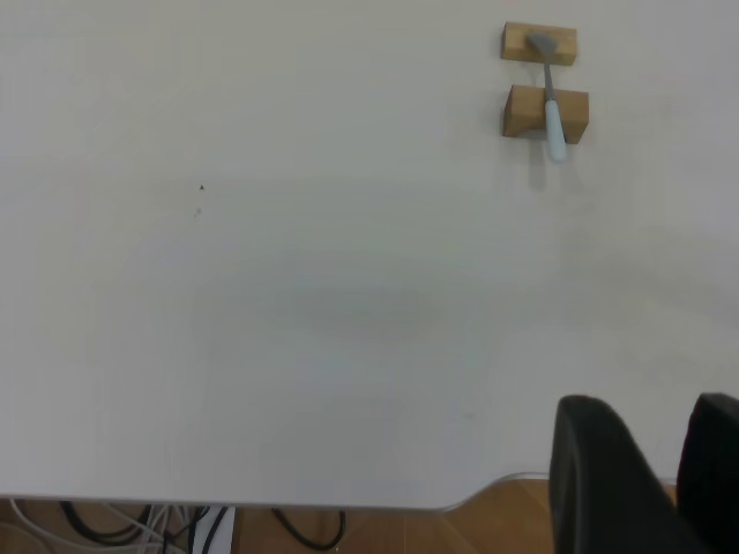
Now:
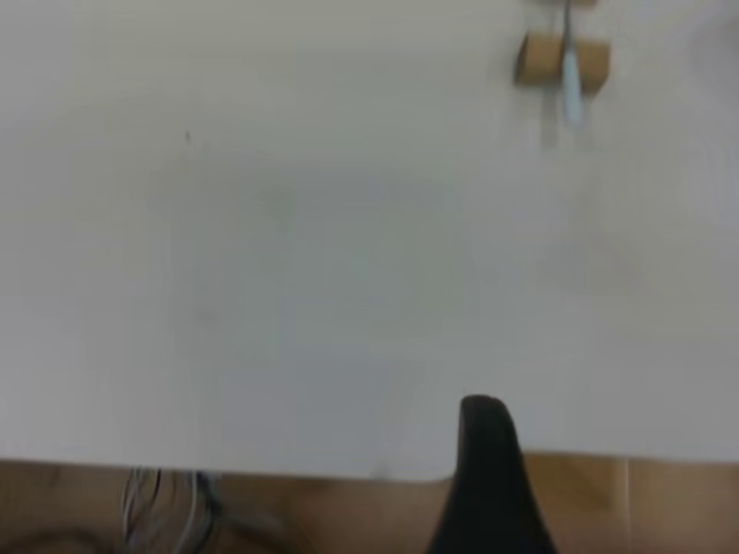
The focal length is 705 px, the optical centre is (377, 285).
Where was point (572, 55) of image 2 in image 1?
[553, 104]
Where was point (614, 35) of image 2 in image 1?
[591, 90]
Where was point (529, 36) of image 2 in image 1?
[514, 89]
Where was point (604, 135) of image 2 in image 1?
[588, 176]
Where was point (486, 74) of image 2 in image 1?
[476, 126]
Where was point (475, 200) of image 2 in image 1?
[470, 235]
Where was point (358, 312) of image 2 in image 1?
[363, 339]
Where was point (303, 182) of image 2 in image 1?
[308, 223]
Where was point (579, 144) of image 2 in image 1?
[565, 184]
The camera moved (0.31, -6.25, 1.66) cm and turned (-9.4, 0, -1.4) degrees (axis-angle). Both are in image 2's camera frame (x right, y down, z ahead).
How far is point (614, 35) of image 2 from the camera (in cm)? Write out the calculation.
Match in image 1: (591, 90)
Lens distortion: small
Corrected for the turn = (591, 90) rotated by (9.4, 0, 1.4) degrees = (611, -36)
Disparity in y = -36 - 35 = -71 px
Pixels from centre = -36 - 285 = -321 px
Depth = (focal length × move down - pixels from centre × move ahead) / disparity = (705 × (-6.25) - (-321) × 1.66) / (-71) = (-4406.25 - (-532.86)) / (-71) = -3873.39 / (-71) = 54.6 cm
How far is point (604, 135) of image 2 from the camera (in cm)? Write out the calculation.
Match in image 1: (588, 176)
Lens distortion: small
Corrected for the turn = (588, 176) rotated by (9.4, 0, 1.4) degrees = (601, 59)
Disparity in y = 59 - 135 = -76 px
Pixels from centre = 59 - 285 = -226 px
Depth = (focal length × move down - pixels from centre × move ahead) / disparity = (705 × (-6.25) - (-226) × 1.66) / (-76) = (-4406.25 - (-375.16)) / (-76) = -4031.09 / (-76) = 53.0 cm
